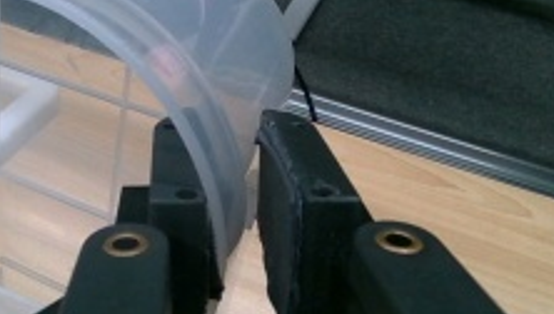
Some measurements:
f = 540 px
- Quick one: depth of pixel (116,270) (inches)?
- around 2.5 in
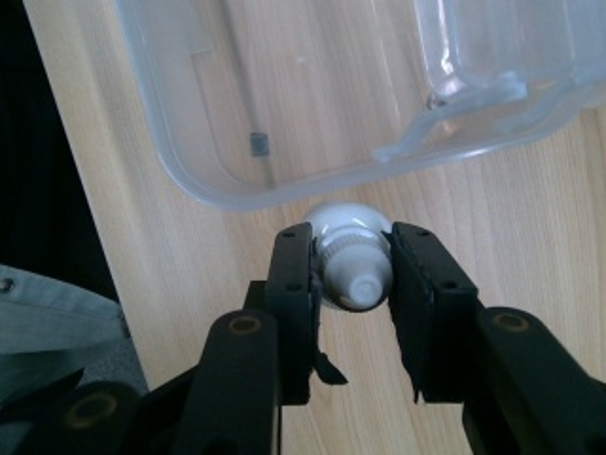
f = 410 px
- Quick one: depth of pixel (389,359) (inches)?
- around 11.5 in
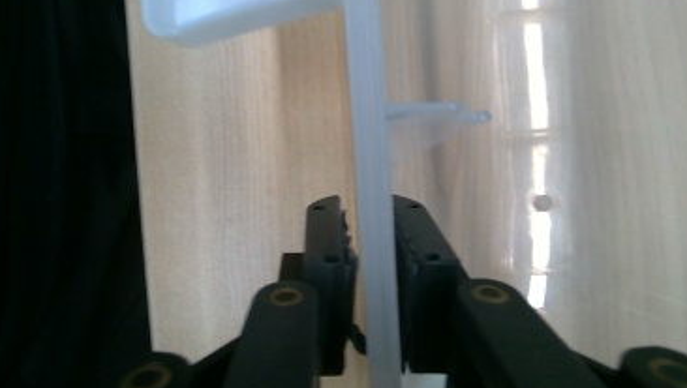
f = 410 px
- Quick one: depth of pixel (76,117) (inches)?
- around 6.8 in
